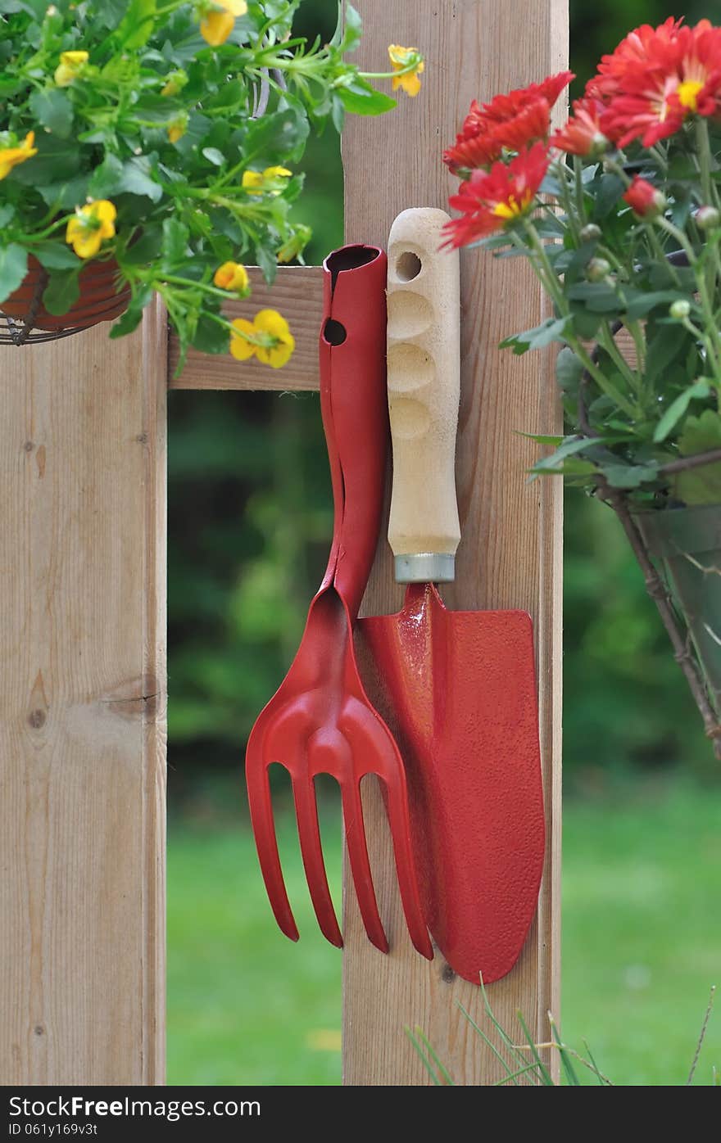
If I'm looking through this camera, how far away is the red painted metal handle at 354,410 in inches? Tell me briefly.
Close to 29.2 inches.
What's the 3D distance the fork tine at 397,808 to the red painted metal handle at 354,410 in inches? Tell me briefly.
Best guess: 6.1 inches.
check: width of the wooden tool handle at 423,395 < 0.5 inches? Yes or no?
No.
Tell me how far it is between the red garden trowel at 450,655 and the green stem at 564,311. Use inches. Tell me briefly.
Approximately 6.6 inches.
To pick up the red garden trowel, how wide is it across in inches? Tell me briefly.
The red garden trowel: about 2.4 inches.
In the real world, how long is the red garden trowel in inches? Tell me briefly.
That's around 11.6 inches.
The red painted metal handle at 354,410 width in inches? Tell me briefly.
Approximately 0.9 inches.
